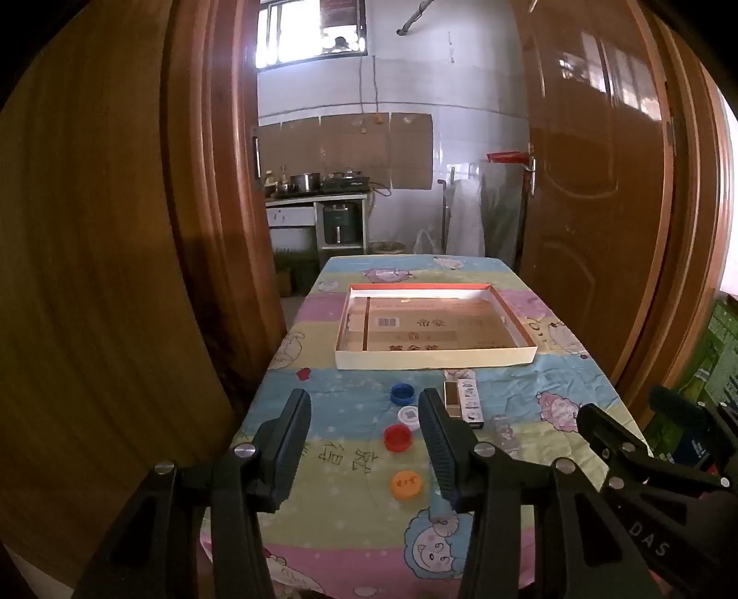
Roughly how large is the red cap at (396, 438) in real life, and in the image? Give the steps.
Actual size ≈ 3.0 cm
Endpoints: (383, 438), (412, 438)
Size in pixels = 412 − 383 = 29 px
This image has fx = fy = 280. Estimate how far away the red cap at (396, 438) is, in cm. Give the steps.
Depth = focal length × actual size / size in pixels = 280 × 3.0 / 29 = 29.0 cm
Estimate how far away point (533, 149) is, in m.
0.920
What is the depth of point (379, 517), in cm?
21.1
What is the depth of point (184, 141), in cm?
21.8
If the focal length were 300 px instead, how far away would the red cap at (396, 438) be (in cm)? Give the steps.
Depth = focal length × actual size / size in pixels = 300 × 3.0 / 29 = 31.0 cm
